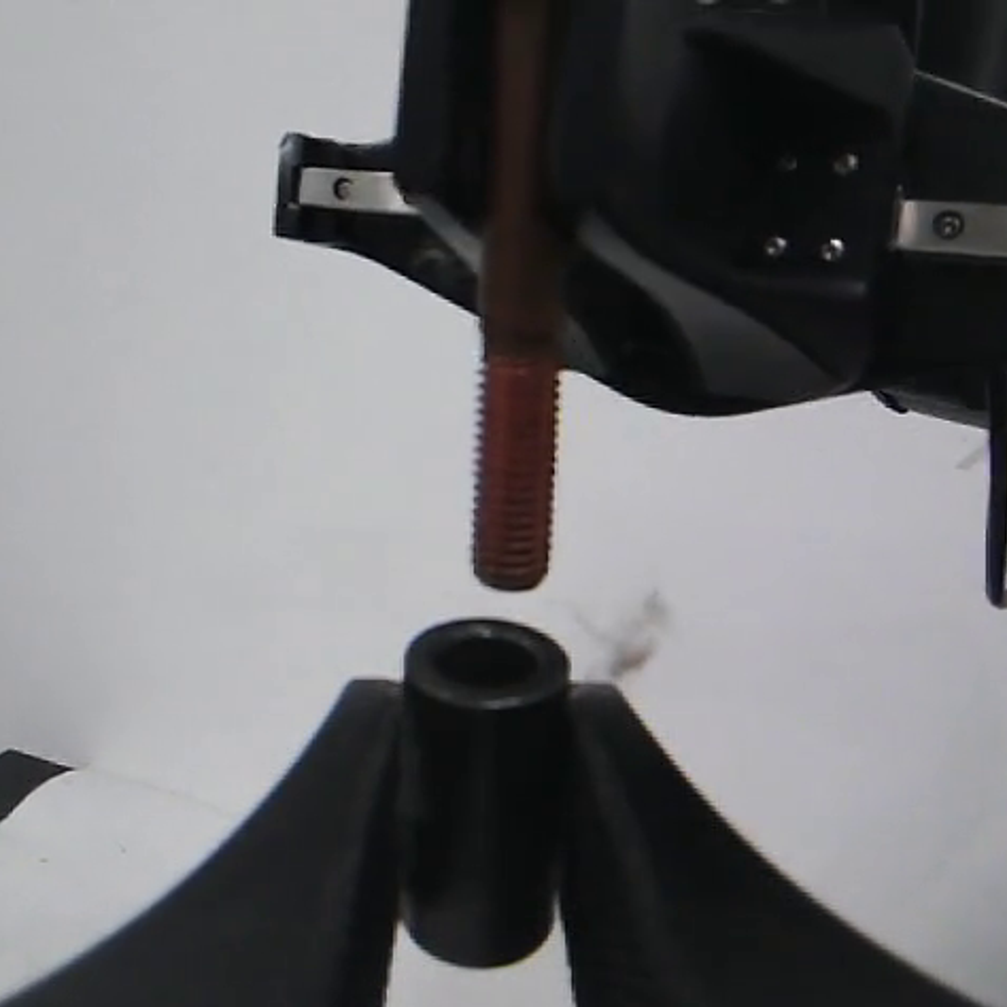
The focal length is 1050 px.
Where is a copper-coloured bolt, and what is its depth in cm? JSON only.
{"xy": [519, 406], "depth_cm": 11.0}
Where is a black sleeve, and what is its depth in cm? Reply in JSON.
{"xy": [483, 816], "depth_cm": 10.3}
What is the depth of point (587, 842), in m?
0.095
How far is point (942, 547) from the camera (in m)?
0.628
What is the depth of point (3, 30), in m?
0.751
